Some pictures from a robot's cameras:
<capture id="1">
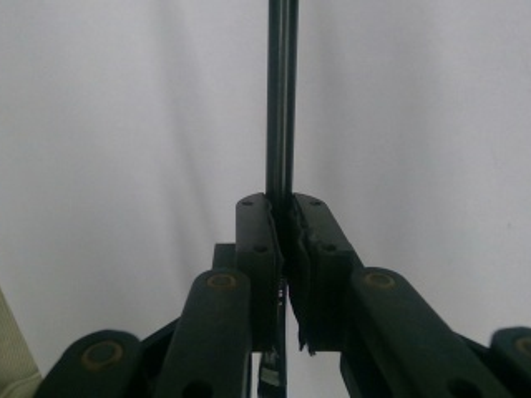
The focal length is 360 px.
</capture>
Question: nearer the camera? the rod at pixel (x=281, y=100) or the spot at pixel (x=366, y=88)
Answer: rod at pixel (x=281, y=100)

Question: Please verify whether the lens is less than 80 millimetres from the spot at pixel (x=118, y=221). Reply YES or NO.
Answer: NO.

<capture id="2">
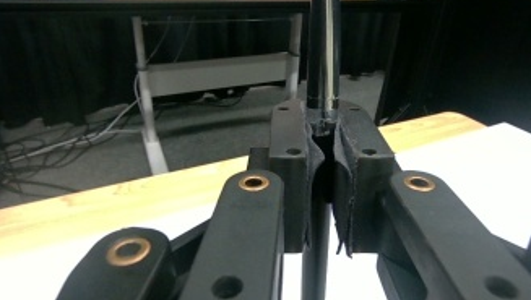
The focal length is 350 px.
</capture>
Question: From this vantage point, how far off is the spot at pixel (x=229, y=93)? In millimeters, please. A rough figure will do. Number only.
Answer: 2190

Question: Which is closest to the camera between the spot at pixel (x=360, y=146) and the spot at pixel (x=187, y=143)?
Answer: spot at pixel (x=360, y=146)

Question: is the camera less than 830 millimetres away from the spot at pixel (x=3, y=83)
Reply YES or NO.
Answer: NO.

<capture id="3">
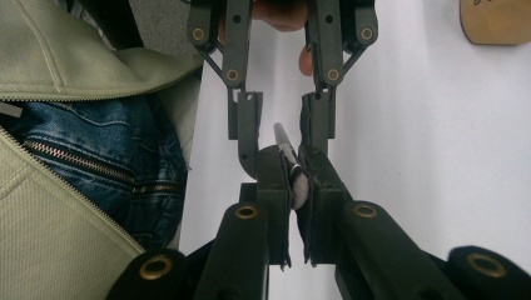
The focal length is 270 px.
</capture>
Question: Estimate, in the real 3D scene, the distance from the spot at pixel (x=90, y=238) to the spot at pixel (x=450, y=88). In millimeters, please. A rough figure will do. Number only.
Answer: 345

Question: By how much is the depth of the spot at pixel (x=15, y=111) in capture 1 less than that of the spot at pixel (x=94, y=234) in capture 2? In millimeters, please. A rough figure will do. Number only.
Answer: 188

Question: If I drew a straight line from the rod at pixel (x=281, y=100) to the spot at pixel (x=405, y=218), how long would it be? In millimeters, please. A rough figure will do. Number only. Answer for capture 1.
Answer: 124

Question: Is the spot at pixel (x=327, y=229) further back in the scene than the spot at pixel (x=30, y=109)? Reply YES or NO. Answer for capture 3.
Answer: NO.

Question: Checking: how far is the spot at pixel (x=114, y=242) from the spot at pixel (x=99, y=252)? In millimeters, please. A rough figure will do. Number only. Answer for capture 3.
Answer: 13

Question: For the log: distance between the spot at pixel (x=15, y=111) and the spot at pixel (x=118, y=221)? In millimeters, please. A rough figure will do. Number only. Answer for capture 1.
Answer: 66

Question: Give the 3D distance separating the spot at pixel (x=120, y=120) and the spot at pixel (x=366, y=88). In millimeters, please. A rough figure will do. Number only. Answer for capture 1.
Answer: 112

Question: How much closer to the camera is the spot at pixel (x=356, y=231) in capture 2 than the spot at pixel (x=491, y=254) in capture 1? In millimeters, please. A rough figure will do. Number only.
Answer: 106

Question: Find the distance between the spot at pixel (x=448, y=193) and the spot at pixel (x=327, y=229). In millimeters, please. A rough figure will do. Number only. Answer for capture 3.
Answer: 212

